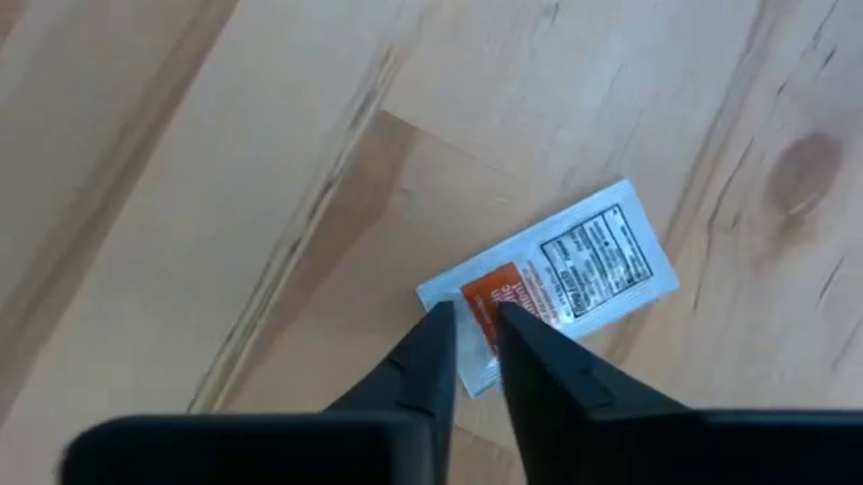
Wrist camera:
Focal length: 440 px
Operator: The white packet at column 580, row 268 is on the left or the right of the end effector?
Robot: right
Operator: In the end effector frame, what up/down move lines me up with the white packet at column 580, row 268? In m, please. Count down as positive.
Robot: -0.009
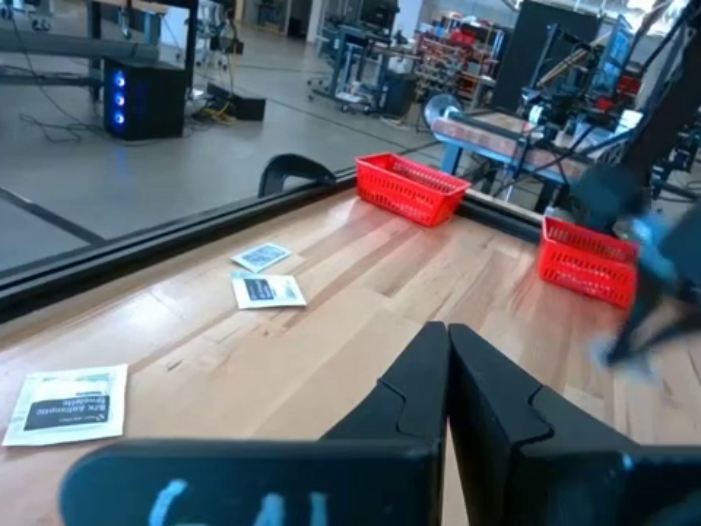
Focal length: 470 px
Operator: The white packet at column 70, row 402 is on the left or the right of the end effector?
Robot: left
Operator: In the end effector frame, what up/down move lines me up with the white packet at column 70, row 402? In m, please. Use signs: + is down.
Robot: 0.104
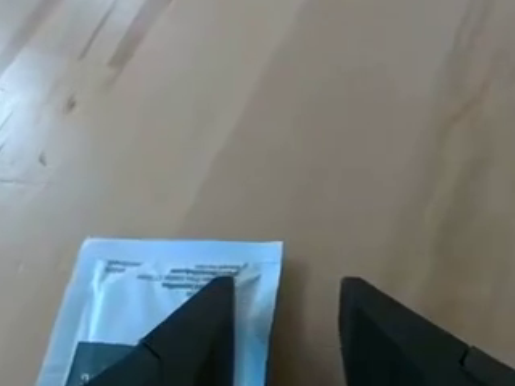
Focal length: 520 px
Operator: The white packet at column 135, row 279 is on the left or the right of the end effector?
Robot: left
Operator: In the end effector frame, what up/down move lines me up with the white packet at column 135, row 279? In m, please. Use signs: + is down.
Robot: -0.006
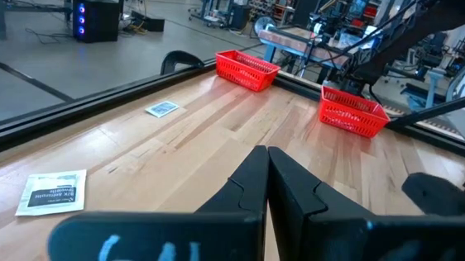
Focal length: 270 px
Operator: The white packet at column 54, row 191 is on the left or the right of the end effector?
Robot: left
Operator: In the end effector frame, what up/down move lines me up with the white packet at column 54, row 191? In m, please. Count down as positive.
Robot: 0.110
